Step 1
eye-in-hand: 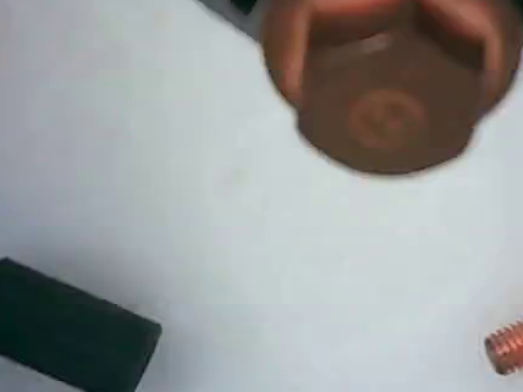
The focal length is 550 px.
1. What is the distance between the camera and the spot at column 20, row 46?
24.6 cm
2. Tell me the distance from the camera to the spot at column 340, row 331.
24.5 cm
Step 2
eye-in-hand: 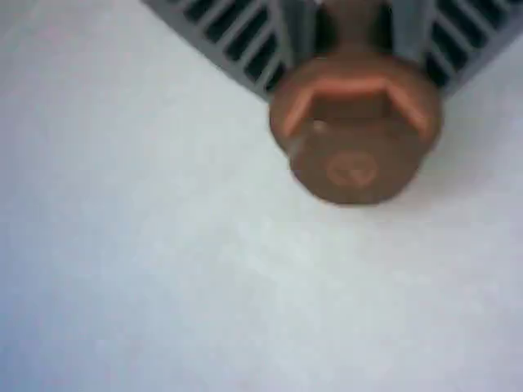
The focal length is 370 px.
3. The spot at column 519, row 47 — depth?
13.4 cm
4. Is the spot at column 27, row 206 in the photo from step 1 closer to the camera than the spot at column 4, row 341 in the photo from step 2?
nope
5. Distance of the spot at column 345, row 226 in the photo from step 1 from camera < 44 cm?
yep
